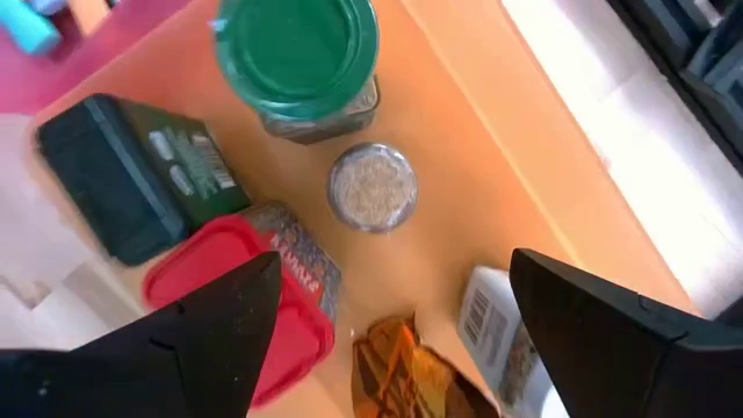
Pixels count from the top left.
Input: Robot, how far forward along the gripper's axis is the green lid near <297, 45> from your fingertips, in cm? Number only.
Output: 1.4
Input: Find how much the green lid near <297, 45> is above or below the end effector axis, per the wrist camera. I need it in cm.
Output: up by 6.1
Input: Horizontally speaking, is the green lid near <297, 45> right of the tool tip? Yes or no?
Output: No.
